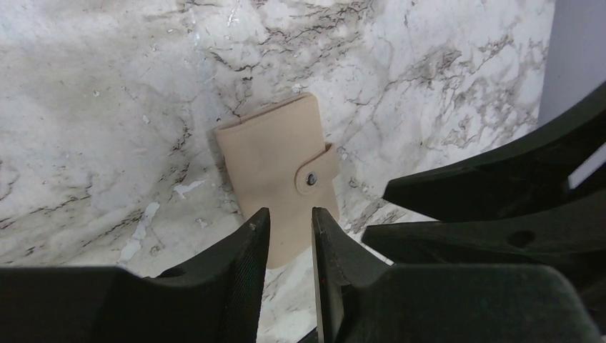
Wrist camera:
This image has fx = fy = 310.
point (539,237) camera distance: 11.2 cm
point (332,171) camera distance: 23.9 cm
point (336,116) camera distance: 24.3 cm
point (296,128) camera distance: 20.7 cm
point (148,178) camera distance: 16.7 cm
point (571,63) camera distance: 52.4 cm
